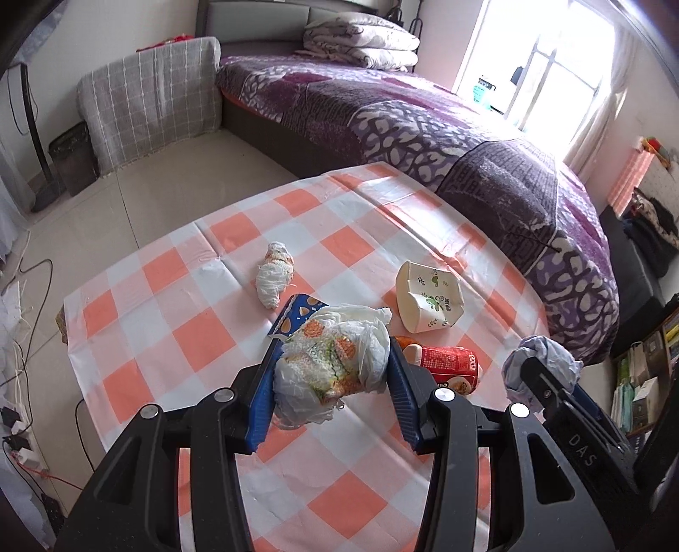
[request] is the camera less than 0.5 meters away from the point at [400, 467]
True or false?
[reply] True
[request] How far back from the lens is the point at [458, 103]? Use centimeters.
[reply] 102.0 centimeters or so.
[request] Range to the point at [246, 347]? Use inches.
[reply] Around 9.9 inches.
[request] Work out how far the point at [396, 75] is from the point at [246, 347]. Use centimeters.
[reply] I get 165.4 centimeters.
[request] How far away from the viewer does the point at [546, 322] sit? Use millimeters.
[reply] Somewhere near 365 millimeters.
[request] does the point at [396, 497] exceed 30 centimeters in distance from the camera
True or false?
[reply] False
